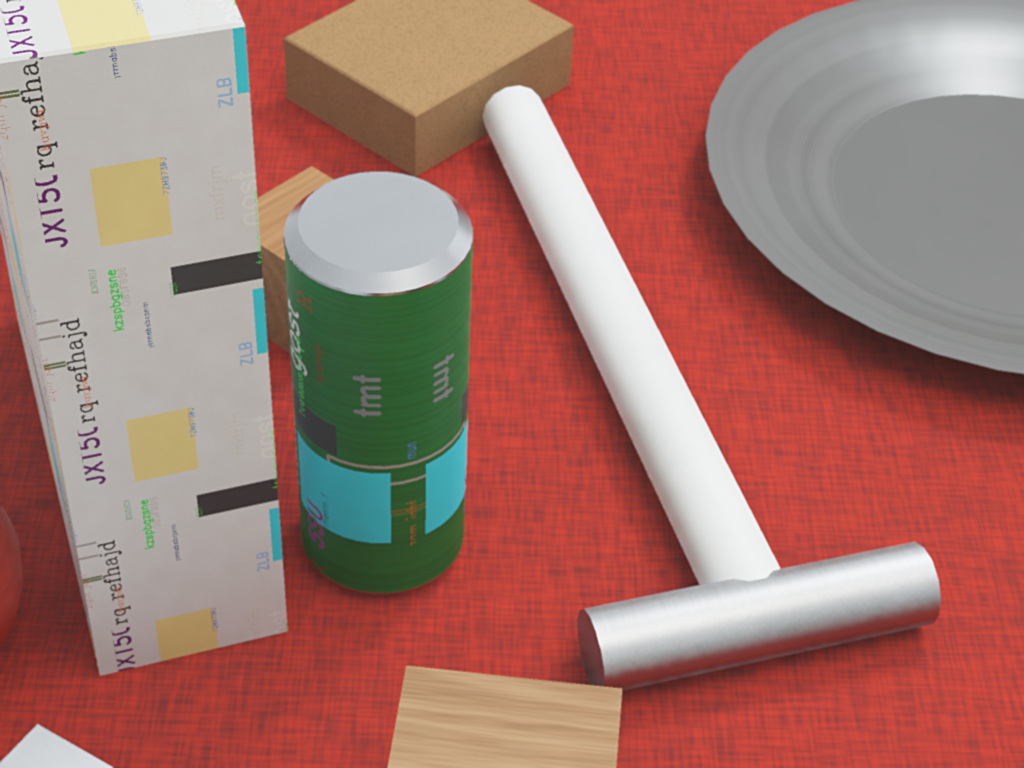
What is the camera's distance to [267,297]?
0.678 meters

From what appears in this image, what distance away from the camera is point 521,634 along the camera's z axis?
23.49 inches

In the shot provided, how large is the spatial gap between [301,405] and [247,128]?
122 mm

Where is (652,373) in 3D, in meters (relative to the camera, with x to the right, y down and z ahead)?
(0.048, -0.004, 0.649)

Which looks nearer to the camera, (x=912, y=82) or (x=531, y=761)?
(x=531, y=761)

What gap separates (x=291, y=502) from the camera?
63.4 centimetres

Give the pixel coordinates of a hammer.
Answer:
[686, 468]

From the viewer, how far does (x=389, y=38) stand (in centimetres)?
78.2

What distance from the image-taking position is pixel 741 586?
580 millimetres

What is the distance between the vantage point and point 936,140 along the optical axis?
0.790 m

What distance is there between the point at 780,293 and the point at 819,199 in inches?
2.15

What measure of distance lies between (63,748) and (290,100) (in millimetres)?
353

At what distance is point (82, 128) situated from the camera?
1.460ft

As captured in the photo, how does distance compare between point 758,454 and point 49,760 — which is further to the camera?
point 758,454

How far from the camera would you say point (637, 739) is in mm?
569

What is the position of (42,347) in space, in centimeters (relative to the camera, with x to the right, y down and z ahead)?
(-12.0, -0.9, 48.5)

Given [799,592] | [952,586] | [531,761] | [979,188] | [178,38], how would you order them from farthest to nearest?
[979,188] → [952,586] → [799,592] → [531,761] → [178,38]

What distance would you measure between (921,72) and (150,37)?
18.37 inches
